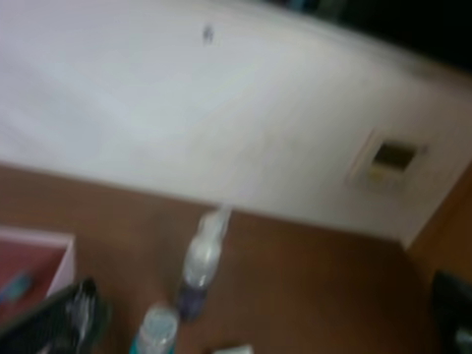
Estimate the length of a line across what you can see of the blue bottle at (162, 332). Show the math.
True size ~ 3.1 cm
Edges: (139, 328), (176, 335)
Size in the image = sqrt((176 - 139)**2 + (335 - 328)**2) = 38 px
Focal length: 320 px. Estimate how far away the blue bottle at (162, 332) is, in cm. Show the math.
Distance from the camera = focal length * true size / size in the image = 320 * 3.1 / 38 = 26.1 cm
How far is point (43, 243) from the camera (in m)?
0.41
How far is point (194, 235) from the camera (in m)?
0.59
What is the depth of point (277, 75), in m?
0.53
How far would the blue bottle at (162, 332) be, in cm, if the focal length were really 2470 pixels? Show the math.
Distance from the camera = focal length * true size / size in the image = 2470 * 3.1 / 38 = 201.5 cm
